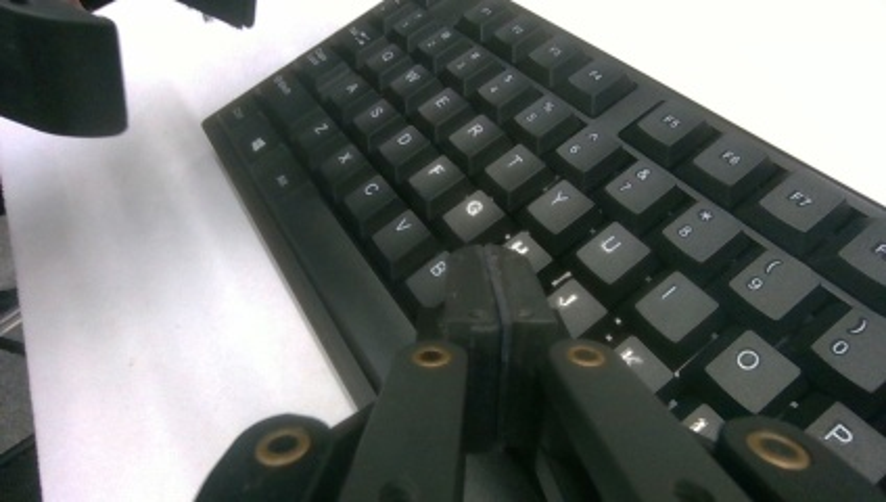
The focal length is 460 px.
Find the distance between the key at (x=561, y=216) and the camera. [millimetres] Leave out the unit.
121
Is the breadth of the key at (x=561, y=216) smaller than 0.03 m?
Yes.
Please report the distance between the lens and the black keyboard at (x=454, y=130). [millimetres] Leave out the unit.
150
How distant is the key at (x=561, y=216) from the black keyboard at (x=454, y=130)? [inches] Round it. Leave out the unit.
2
